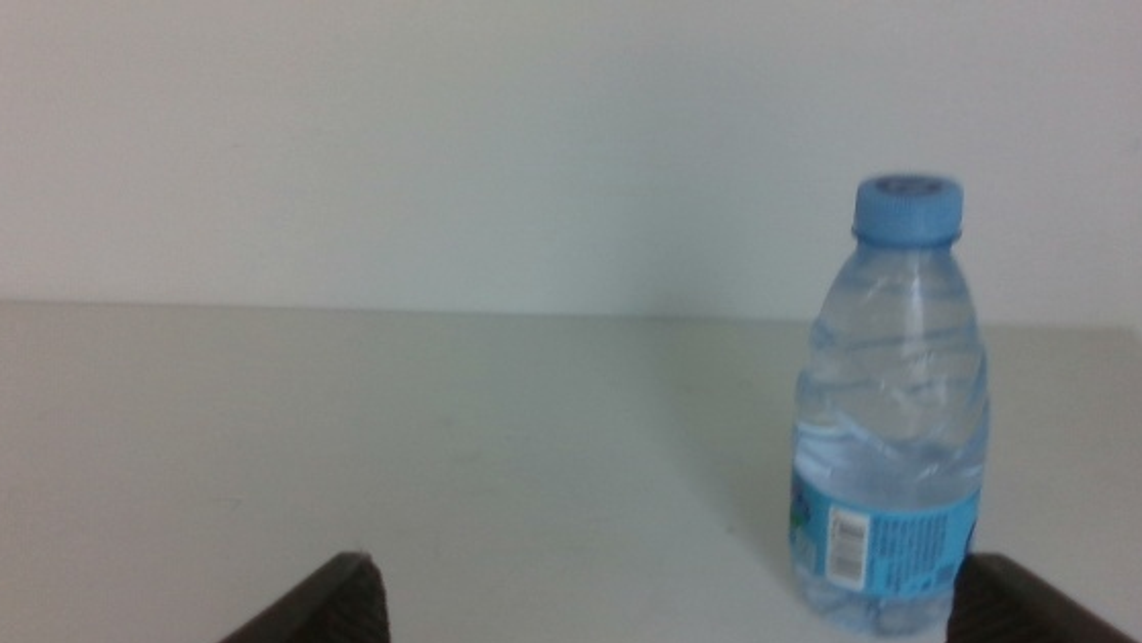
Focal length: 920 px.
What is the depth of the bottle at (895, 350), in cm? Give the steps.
Real span ~ 15.6 cm
Edges: (881, 636), (904, 175)
Span in the image = sqrt((904 - 881)**2 + (636 - 175)**2) = 462 px
Distance from the camera = focal length * real span / span in the image = 920 * 15.6 / 462 = 31.1 cm
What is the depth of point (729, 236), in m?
0.562
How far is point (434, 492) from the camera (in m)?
0.424
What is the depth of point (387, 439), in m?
0.467
